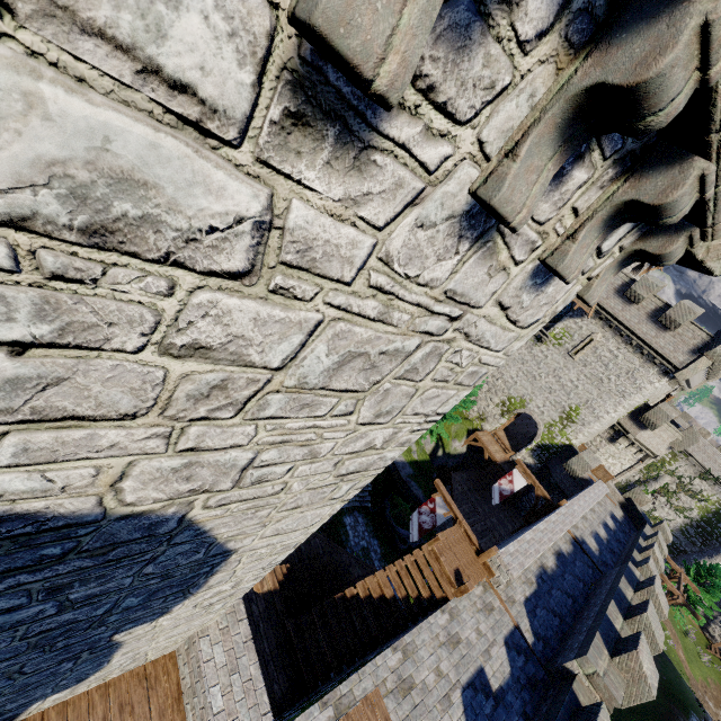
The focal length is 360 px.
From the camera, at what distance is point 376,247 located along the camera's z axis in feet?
5.42

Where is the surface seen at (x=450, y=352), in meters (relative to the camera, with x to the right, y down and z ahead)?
(0.70, -0.07, 2.81)

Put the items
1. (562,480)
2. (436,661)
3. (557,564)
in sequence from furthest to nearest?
(562,480), (557,564), (436,661)

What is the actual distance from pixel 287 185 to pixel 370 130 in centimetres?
34

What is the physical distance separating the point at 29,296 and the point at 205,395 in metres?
0.86

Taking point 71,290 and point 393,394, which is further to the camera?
point 393,394

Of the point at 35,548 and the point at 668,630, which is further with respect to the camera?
the point at 668,630

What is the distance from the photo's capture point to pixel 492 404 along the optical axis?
34.8 metres

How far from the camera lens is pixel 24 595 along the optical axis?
2.56 m

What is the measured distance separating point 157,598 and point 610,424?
35362 mm

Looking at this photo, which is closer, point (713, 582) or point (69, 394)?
point (69, 394)

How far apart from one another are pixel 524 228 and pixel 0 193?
7.24ft

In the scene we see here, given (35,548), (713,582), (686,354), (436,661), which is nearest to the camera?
(35,548)

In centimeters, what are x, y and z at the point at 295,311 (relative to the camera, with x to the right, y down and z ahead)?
(-31, -23, 172)

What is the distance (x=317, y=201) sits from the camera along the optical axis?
1.34 metres

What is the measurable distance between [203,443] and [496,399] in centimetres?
3538

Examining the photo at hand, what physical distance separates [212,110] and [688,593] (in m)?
52.4

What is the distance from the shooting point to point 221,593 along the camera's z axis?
207 inches

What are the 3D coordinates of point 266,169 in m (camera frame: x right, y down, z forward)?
(-0.31, -0.62, 1.18)

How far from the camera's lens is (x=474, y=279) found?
2223 mm

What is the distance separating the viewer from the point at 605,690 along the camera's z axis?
1109 cm

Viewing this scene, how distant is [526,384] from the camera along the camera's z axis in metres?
33.0

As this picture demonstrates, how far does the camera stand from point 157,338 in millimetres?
1471
